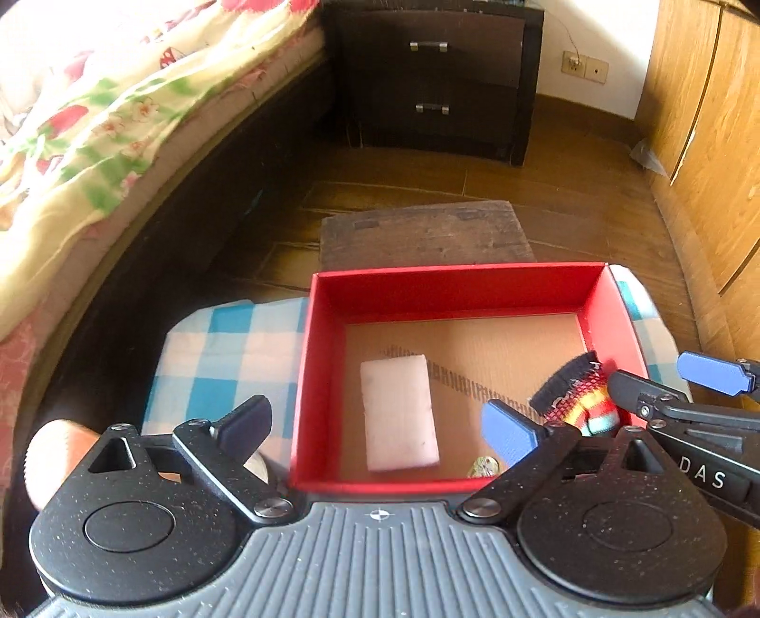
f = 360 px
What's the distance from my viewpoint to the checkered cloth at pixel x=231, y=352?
Its depth is about 35.5 cm.
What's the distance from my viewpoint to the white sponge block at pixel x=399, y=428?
Its depth is about 28.0 cm.
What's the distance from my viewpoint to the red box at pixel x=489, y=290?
Its depth is about 32.2 cm.
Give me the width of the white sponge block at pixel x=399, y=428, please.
Close to 5.6 cm.
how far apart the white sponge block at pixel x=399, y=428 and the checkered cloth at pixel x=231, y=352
It's about 19.7 cm.
